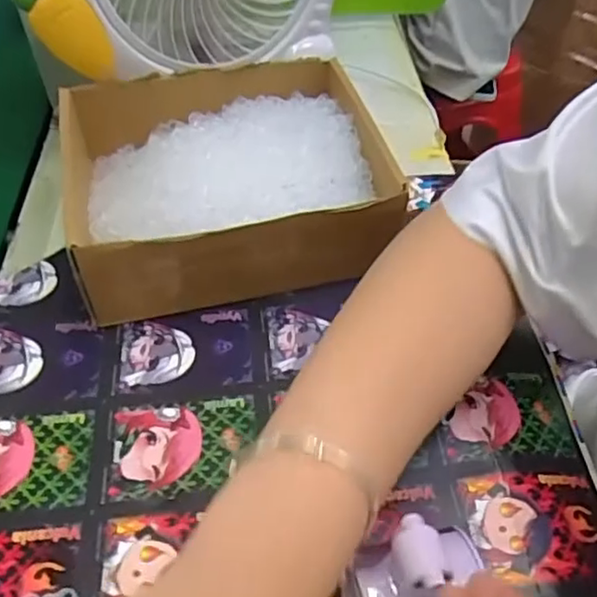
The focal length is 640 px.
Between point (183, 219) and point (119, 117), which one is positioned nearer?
point (183, 219)

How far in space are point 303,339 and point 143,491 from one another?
132 millimetres

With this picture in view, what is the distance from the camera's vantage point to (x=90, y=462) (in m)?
0.351

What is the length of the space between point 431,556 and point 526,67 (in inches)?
48.49

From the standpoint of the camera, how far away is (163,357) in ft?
1.295

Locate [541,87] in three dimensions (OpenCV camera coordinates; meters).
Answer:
(0.501, -0.435, 1.312)

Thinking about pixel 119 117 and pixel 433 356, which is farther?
pixel 119 117

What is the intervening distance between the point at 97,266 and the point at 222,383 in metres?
0.100

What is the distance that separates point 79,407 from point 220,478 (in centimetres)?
9.6

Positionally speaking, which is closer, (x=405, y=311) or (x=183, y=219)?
(x=405, y=311)

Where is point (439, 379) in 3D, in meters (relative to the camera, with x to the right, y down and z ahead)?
(0.065, 0.037, 0.294)

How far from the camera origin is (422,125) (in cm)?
56.3

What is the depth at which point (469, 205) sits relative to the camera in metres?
0.311

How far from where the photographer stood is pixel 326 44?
56.1 cm

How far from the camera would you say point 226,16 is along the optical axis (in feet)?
1.649

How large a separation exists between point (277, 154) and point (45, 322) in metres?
0.188

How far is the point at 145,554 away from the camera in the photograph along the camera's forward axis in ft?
1.046

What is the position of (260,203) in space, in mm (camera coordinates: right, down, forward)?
(-24, -62, 416)

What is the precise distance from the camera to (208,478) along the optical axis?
1.125ft

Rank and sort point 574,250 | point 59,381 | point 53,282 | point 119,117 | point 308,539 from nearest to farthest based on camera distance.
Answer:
point 308,539, point 574,250, point 59,381, point 53,282, point 119,117

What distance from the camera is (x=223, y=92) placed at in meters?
0.482

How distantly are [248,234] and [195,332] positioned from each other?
0.251 feet

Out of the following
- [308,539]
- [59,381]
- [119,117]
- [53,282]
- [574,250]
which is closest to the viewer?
[308,539]
